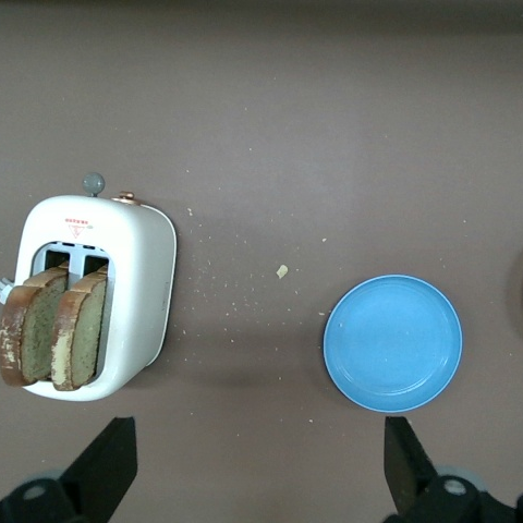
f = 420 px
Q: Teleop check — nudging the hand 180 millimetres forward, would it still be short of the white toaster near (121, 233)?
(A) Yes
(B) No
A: (A) Yes
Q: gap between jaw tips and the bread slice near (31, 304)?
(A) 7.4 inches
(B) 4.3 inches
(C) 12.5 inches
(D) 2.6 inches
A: (C) 12.5 inches
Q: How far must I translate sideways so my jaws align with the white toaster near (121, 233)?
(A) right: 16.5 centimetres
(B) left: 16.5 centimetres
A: (B) left: 16.5 centimetres
